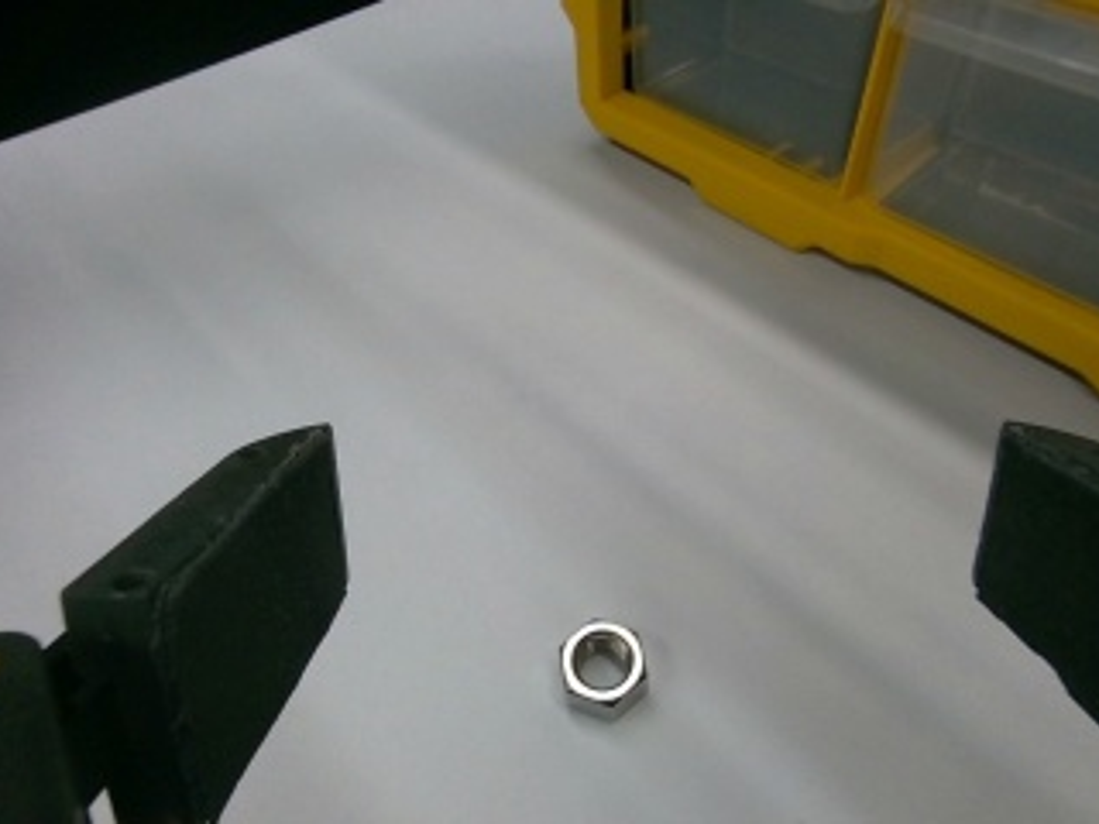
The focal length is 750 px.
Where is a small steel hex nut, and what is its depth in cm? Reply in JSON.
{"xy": [602, 640], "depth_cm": 19.2}
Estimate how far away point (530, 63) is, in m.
0.410
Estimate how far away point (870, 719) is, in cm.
18.0
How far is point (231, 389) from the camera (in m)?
0.260
